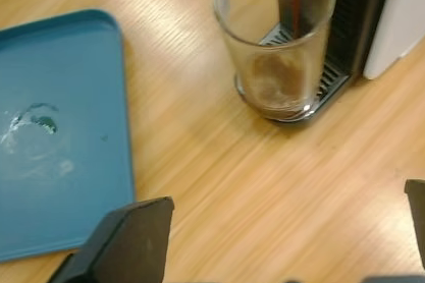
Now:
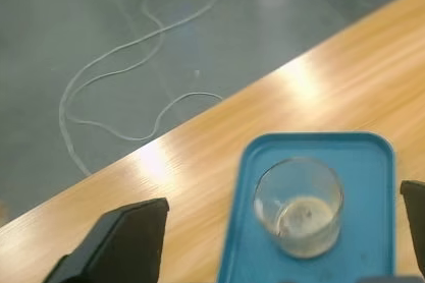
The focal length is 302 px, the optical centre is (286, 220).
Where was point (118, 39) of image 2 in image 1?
out of view
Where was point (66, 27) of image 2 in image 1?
out of view
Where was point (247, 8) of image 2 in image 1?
out of view
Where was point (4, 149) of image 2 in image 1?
out of view
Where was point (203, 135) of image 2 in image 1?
out of view
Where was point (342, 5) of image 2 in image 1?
out of view
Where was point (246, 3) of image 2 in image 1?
out of view
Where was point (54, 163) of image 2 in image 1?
out of view
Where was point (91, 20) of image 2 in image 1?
out of view
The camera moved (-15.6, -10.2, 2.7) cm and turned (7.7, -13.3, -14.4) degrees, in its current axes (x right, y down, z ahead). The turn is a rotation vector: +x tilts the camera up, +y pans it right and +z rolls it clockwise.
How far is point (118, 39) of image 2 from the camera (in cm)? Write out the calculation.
Match in image 1: out of view, so can't triangulate
Estimated depth ≈ 171.5 cm
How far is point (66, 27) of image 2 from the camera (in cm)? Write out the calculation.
Match in image 1: out of view, so can't triangulate
Estimated depth ≈ 185.8 cm
